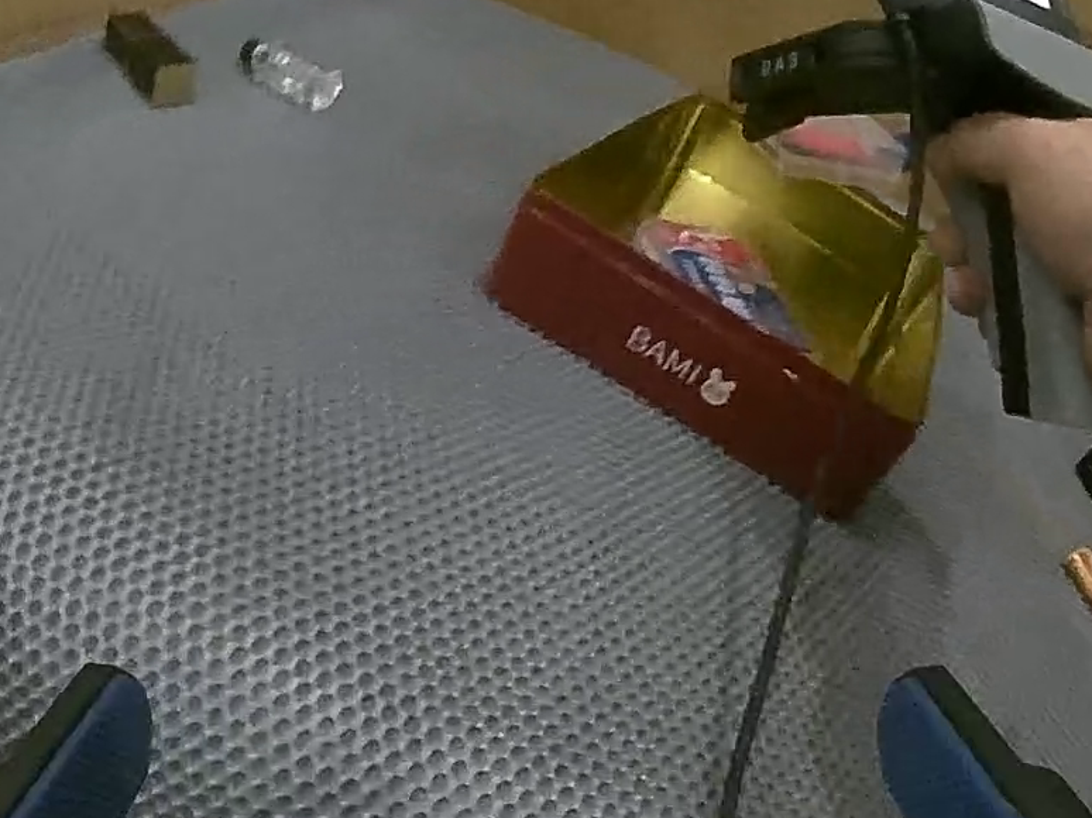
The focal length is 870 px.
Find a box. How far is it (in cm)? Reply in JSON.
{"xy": [728, 191], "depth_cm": 51.1}
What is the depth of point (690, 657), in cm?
26.0
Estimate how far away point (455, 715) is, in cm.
21.6
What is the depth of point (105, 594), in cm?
20.3
